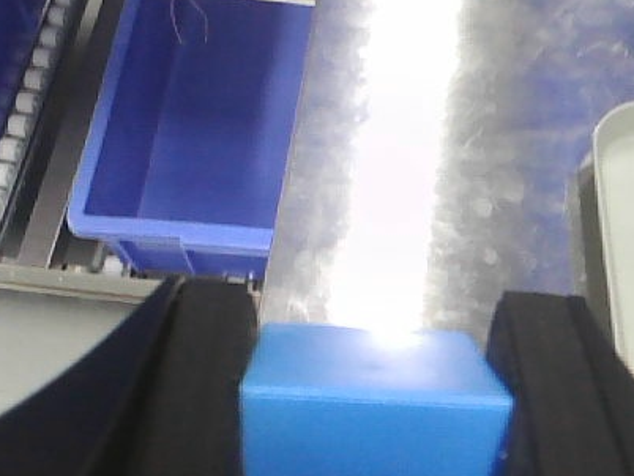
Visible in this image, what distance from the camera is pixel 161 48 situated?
101.7cm

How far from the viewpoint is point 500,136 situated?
35.8 cm

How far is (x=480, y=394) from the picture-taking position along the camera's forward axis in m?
0.094

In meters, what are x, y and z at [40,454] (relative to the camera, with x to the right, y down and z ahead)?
(-0.025, 0.020, 0.075)

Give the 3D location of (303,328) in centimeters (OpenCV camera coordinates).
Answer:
(-0.2, 1.4, 11.9)

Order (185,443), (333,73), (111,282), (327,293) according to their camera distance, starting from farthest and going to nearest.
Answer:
1. (111,282)
2. (333,73)
3. (327,293)
4. (185,443)

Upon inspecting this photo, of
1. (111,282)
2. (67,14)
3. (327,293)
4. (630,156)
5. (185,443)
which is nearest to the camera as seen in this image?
(185,443)

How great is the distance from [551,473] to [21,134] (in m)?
1.046

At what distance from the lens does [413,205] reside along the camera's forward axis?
339mm

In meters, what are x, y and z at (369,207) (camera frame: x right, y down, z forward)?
(0.023, -0.014, 0.338)

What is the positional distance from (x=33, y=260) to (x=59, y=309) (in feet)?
0.466

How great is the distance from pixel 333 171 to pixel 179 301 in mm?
239

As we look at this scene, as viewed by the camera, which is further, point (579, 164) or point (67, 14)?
point (67, 14)

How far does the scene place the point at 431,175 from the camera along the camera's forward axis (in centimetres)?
34.7

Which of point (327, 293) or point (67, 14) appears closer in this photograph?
point (327, 293)

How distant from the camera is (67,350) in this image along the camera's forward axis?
1.054 metres

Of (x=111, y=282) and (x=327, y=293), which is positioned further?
(x=111, y=282)

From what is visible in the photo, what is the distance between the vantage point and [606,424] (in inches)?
3.43

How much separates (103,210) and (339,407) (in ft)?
2.561

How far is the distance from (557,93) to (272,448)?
0.319 metres

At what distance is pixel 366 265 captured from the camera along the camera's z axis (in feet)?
1.063

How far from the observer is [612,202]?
33.5cm

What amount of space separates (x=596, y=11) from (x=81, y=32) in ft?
2.958
